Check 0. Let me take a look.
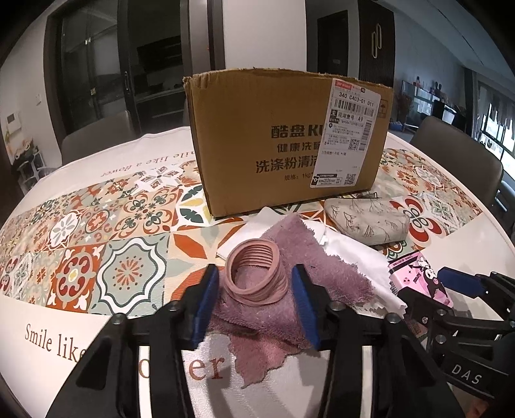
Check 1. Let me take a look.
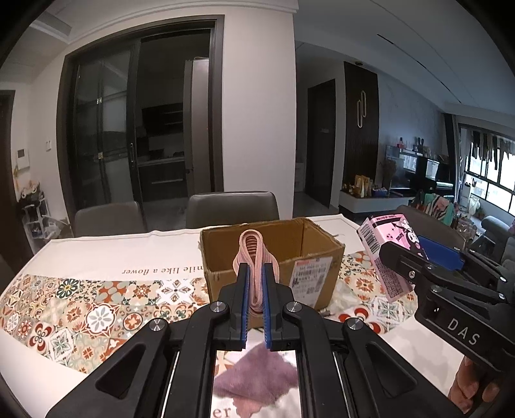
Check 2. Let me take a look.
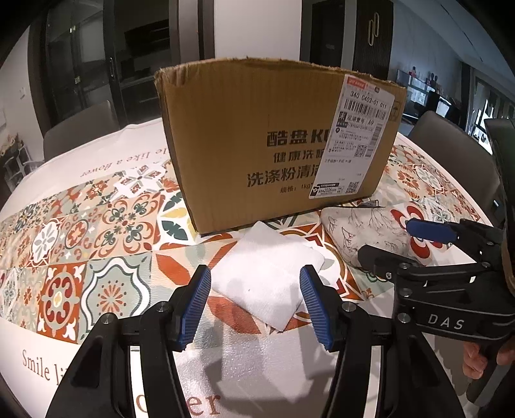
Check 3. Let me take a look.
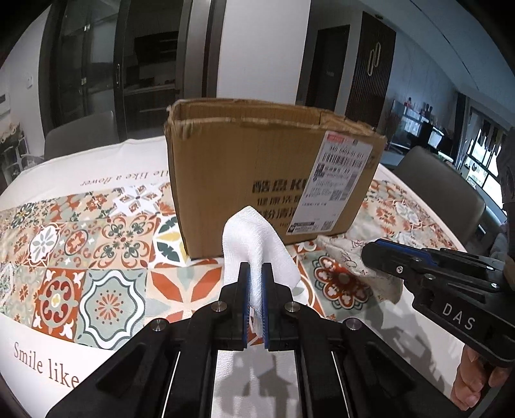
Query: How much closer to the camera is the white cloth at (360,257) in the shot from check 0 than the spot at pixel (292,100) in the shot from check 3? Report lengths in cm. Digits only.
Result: 111.4
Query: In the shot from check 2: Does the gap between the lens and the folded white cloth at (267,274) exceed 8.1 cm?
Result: yes
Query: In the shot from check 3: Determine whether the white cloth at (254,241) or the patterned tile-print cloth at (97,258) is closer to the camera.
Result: white cloth
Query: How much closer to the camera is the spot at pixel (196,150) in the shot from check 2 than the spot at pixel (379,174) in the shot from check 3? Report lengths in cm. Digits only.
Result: 37.1
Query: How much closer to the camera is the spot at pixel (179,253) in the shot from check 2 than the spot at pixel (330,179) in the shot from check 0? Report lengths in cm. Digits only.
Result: 4.1
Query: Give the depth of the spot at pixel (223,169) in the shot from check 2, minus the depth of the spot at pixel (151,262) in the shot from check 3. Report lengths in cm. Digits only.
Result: -6.2
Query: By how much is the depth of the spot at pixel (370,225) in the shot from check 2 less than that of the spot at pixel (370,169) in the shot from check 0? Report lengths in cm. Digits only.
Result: 4.1
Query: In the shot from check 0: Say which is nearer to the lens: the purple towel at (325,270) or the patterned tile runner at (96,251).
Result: purple towel
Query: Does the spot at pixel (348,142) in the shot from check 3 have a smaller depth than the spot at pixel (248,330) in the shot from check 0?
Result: no
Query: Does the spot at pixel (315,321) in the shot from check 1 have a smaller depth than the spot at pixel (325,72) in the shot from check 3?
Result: yes
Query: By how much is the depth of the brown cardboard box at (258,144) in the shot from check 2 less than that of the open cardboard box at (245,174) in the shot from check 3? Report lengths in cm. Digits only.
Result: 2.5
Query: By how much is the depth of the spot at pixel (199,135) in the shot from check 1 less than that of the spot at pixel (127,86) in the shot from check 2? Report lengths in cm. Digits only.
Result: 61.1
